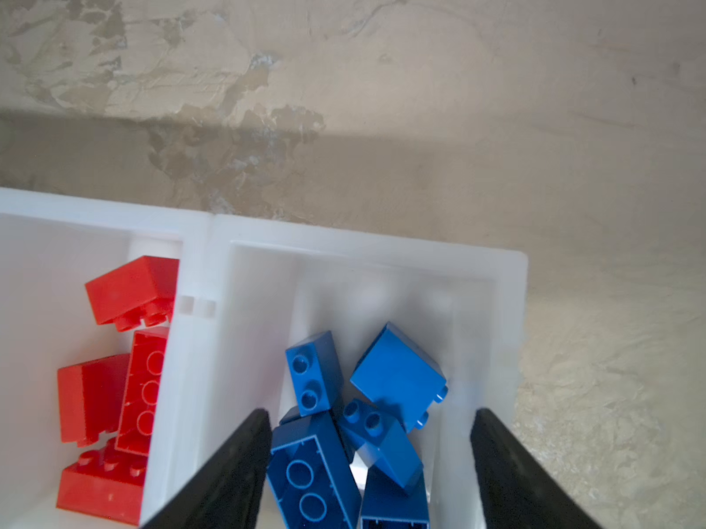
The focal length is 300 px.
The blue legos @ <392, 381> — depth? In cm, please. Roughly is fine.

It's roughly 15 centimeters from the lens.

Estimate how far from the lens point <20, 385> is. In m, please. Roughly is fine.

Somewhere near 0.16 meters.

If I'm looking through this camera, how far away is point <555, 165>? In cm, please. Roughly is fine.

Close to 18 centimeters.

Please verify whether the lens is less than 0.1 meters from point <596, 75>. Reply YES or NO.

NO

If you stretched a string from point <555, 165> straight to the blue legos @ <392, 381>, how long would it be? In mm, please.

About 155 millimeters.

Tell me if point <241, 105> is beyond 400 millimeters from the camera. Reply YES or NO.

NO

